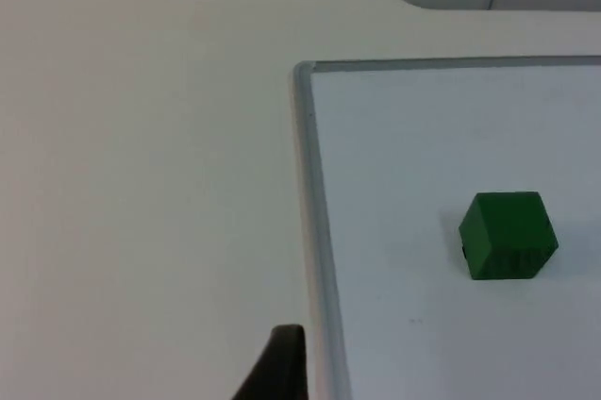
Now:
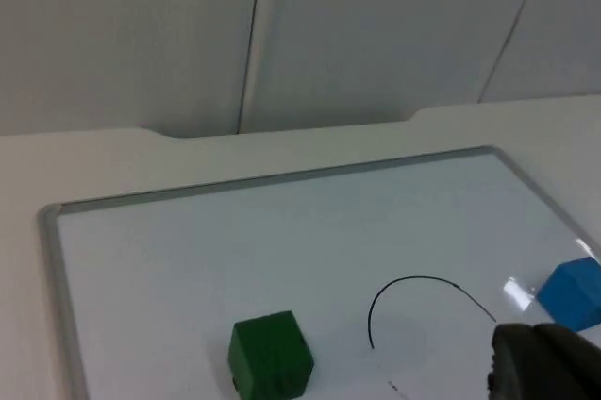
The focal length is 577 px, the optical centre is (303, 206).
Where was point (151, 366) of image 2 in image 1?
[386, 220]
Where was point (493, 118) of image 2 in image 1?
out of view
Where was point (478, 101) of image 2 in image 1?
out of view
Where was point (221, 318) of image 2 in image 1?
[455, 190]
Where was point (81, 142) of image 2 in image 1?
[335, 6]
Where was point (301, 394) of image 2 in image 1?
[532, 276]
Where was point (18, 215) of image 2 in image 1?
[278, 68]
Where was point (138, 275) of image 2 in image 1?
[379, 137]
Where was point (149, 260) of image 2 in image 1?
[391, 125]
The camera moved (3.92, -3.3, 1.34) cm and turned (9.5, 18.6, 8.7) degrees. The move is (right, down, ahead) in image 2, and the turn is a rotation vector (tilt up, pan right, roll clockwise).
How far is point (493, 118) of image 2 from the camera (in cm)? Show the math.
In image 1: out of view, so can't triangulate
Depth ≈ 89.0 cm
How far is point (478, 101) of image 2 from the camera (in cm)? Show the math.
In image 1: out of view, so can't triangulate
Depth ≈ 91.7 cm
